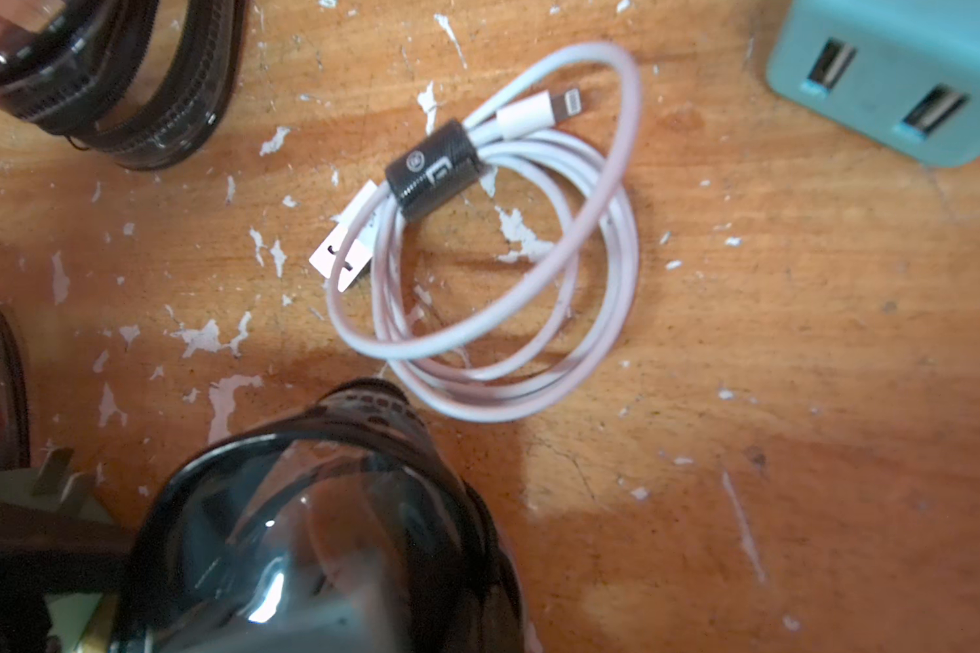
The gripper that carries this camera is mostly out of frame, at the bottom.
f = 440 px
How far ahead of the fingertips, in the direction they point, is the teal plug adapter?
about 2.1 cm
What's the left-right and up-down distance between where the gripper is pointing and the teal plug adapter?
7.1 cm to the right and 9.6 cm up
